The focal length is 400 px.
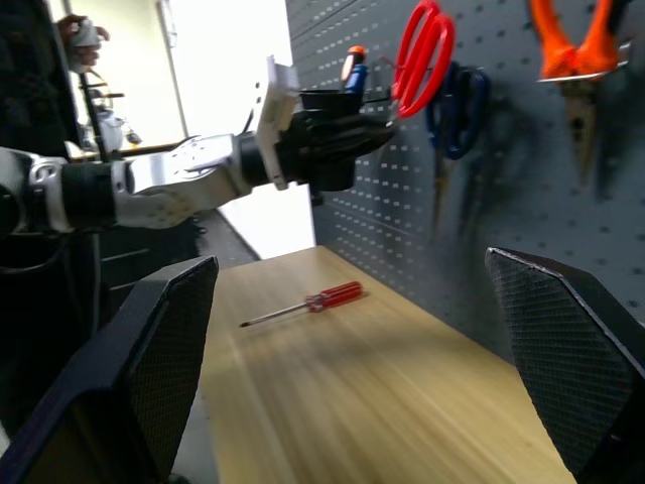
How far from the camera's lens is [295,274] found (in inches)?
28.85

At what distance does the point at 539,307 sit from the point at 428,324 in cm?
44.2

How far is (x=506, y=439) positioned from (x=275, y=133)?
1.053ft

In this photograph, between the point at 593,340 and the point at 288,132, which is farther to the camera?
the point at 288,132

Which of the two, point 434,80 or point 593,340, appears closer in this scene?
point 593,340

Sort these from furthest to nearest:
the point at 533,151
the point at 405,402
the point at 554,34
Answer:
the point at 405,402, the point at 533,151, the point at 554,34

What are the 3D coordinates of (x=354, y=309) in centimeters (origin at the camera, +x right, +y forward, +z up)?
(5.4, 57.6, -9.7)

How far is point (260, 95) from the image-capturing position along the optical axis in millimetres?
320

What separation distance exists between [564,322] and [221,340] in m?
0.54

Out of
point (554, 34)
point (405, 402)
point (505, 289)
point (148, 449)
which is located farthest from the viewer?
point (405, 402)

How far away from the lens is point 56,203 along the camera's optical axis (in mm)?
350

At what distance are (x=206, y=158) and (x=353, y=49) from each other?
251 millimetres

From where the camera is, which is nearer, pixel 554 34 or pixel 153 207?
pixel 554 34

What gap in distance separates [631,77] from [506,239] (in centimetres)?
15.7

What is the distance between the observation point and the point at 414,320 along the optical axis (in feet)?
1.69

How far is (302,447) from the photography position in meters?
0.36

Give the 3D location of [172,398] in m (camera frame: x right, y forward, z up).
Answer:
(-0.026, 0.071, -0.028)

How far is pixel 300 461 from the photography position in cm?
34.3

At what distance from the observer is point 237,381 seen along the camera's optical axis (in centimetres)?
46.4

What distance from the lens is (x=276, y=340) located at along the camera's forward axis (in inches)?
21.09

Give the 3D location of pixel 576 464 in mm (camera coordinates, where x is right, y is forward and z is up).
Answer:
(46, 70, -40)

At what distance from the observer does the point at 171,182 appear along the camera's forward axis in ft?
1.16

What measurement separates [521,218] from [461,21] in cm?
17.9
